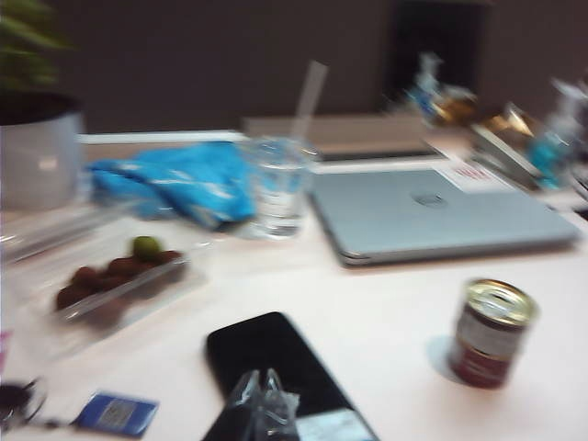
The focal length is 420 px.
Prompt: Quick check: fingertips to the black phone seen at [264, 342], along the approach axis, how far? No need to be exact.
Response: approximately 20cm

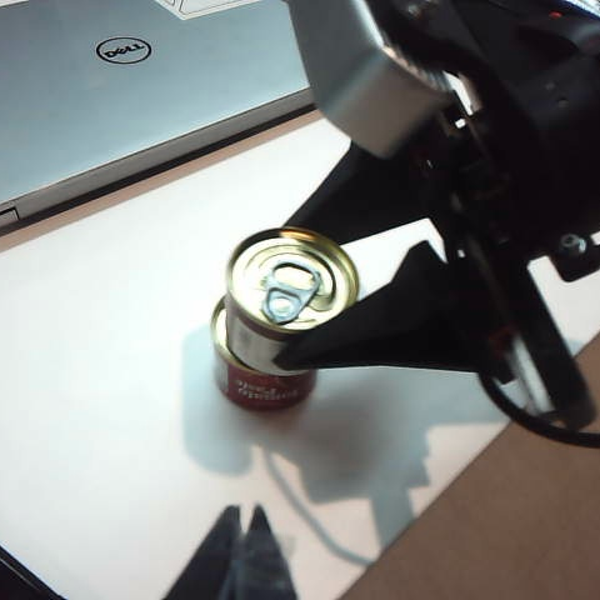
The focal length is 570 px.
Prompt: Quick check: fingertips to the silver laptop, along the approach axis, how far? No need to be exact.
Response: approximately 32cm

